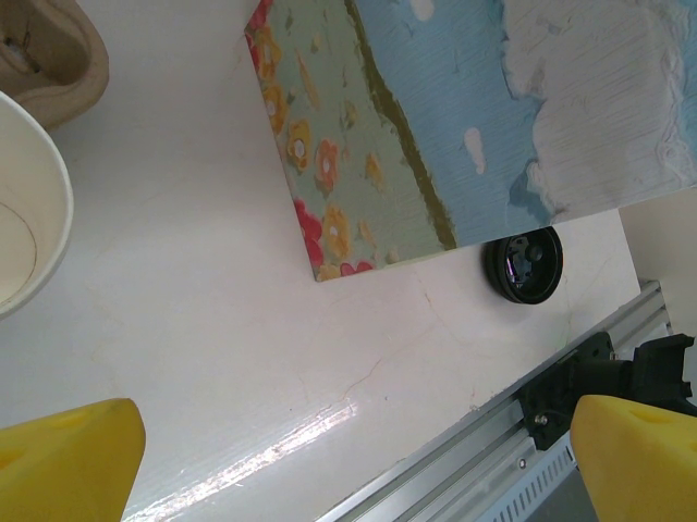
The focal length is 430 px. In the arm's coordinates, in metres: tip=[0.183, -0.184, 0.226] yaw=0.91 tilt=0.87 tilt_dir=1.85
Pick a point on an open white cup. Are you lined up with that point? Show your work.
Open white cup: pixel (24, 207)
Where the gripper would land if it went straight down: (161, 379)
Error right in the picture ~ -0.078 m
Error up in the picture ~ 0.087 m
Picture right, in the arm's axes = (cos(yaw), sin(yaw)) = (cos(0.91), sin(0.91)) = (0.614, 0.790)
Picture up, in the arm's axes = (-sin(yaw), cos(yaw)) = (-0.790, 0.614)
Move = error right * picture right + error up * picture up = -0.078 * (0.614, 0.790) + 0.087 * (-0.790, 0.614) = (-0.117, -0.008) m
Target = tip + move = (0.183, -0.184) + (-0.117, -0.008) = (0.066, -0.192) m
Length of the move = sqrt((-0.117)**2 + (-0.008)**2) = 0.117 m
Lined up (within 0.02 m)? 0.117 >= 0.02, so no
